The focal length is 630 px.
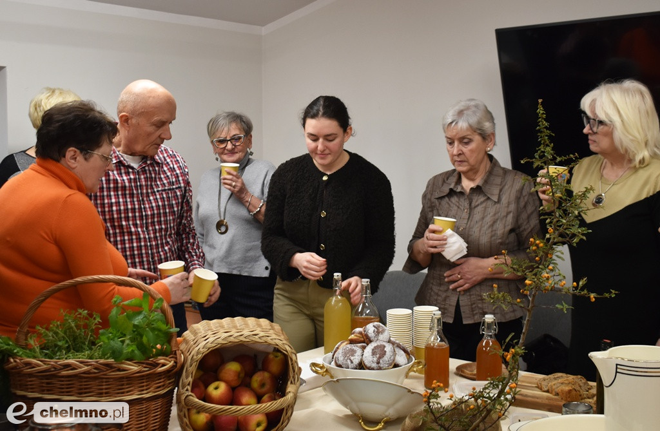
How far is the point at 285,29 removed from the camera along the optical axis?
5.19 meters

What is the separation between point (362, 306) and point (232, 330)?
61 centimetres

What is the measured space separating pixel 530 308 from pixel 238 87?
4224 mm

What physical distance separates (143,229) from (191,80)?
9.41ft

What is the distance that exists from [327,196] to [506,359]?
4.73 feet

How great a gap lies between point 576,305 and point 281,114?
336 centimetres

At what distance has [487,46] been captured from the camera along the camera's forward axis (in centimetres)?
366

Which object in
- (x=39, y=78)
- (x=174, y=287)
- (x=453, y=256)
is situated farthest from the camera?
(x=39, y=78)

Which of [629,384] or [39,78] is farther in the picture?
[39,78]

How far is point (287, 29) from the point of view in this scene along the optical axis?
17.0 feet

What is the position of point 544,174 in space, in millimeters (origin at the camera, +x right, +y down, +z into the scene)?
(520, -98, 1529)

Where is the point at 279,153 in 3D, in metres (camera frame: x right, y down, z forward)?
(-0.42, -0.52, 5.31)

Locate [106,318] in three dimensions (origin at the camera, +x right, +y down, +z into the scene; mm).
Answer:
(-631, 291, 1786)

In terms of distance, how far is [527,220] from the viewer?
8.33 feet

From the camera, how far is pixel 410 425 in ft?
4.42

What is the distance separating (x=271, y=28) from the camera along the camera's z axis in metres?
5.34

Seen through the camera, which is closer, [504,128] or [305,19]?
[504,128]

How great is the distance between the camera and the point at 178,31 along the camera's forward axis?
507 centimetres

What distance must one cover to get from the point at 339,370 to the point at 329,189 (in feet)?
3.78

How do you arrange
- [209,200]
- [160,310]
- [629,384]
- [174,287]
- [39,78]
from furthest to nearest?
[39,78] → [209,200] → [174,287] → [160,310] → [629,384]

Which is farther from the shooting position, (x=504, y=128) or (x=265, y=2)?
(x=265, y=2)

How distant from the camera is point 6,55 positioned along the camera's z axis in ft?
14.1

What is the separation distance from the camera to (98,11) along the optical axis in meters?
4.68
